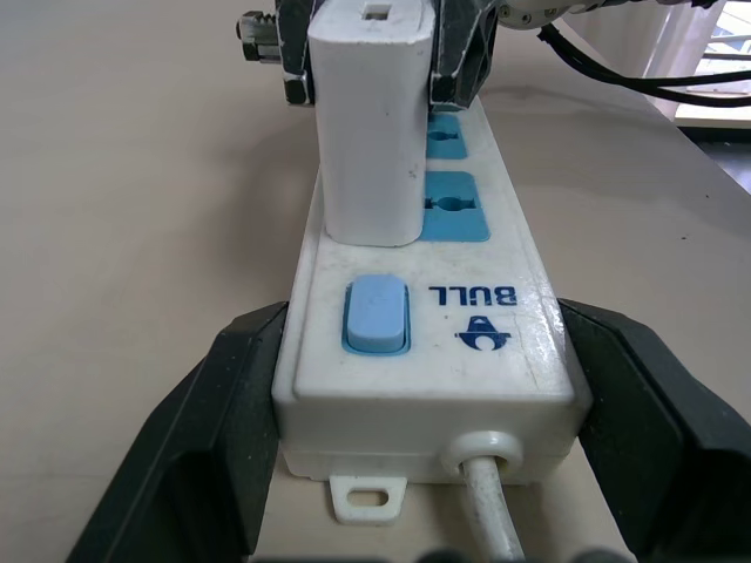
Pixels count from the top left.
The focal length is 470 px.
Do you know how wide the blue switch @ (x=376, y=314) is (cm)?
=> 1.2 centimetres
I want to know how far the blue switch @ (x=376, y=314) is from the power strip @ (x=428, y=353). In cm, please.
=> 1.2 centimetres
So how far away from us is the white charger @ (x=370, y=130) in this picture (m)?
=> 0.087 metres
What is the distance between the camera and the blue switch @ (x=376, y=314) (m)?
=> 0.089 metres
